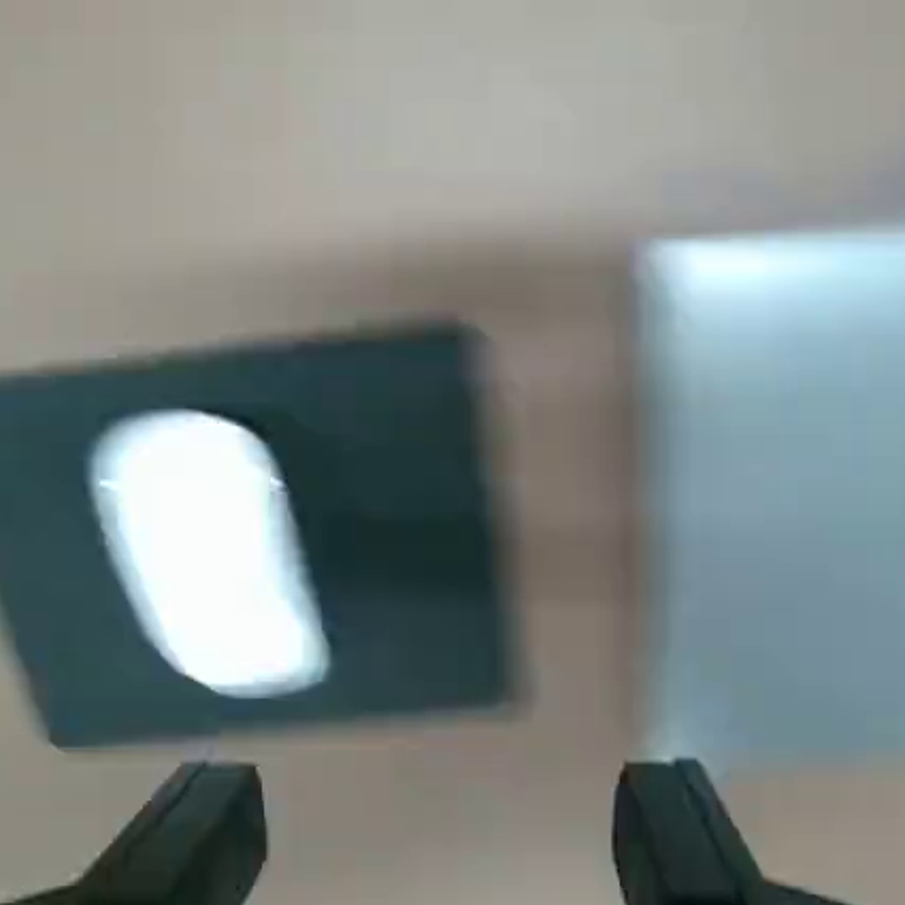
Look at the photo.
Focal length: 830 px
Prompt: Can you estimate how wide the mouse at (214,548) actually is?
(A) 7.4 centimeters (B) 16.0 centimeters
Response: A

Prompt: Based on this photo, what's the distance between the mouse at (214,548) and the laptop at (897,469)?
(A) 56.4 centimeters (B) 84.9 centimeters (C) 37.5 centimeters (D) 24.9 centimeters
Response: D

